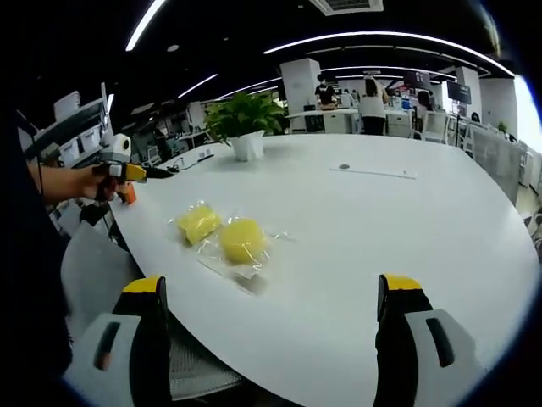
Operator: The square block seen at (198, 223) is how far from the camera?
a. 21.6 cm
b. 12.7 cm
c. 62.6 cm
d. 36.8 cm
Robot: d.
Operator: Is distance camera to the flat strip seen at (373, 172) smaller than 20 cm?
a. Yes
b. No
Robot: b.
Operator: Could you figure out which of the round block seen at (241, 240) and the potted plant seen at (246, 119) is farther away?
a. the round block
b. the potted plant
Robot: b.
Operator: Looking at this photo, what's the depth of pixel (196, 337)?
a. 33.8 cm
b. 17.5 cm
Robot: b.
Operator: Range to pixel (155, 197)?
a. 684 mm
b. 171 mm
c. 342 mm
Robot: a.
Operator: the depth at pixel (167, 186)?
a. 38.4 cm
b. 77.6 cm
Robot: b.
